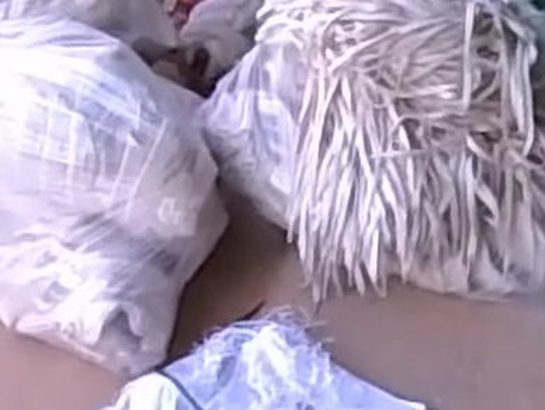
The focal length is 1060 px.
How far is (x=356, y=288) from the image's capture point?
1.352m

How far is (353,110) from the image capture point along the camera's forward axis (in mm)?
1332

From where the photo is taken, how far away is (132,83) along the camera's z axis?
1365mm

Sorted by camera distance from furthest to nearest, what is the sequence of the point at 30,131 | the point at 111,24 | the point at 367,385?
the point at 111,24 > the point at 30,131 > the point at 367,385

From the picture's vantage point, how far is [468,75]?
131.6 centimetres

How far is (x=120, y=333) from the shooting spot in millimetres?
1281

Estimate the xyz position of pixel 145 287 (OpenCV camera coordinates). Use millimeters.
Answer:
(-153, 99, 1290)

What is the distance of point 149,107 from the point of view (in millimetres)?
1336

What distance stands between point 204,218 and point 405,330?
288 millimetres

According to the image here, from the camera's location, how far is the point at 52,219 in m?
1.323

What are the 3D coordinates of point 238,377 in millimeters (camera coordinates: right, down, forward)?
(-39, 198, 1236)

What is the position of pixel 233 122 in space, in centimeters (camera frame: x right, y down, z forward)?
(-5.1, -10.9, 140.5)

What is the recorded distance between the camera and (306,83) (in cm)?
141.3

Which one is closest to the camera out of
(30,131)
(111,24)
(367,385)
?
(367,385)

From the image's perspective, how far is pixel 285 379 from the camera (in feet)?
3.991

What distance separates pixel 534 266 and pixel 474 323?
104 millimetres

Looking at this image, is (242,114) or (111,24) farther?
(111,24)

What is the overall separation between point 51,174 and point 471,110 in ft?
1.733

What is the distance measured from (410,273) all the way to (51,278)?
1.456 feet

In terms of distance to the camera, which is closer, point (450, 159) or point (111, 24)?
point (450, 159)

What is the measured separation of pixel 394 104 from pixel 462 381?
1.146 feet

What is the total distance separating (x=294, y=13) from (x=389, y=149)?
0.282 m
